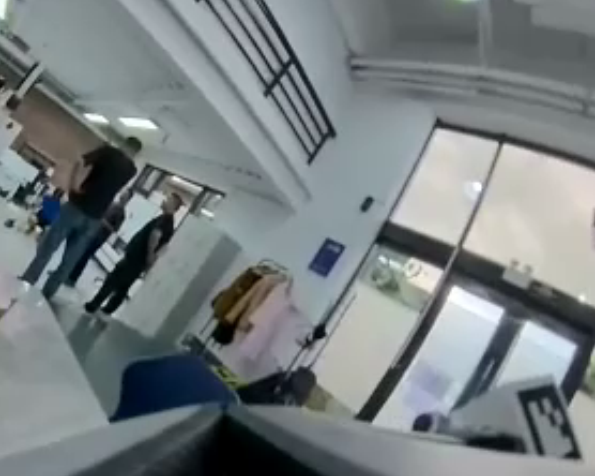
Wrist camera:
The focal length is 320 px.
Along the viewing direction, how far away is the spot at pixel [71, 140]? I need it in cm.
approx. 469.0 centimetres
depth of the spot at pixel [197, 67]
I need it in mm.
approx. 2677 millimetres
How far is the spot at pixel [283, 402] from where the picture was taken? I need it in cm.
approx. 316.8 centimetres
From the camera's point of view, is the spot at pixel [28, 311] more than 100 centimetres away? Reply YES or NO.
NO
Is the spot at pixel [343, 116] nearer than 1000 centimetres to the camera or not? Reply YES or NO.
YES
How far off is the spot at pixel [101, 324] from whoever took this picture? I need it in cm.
approx. 284.2 centimetres
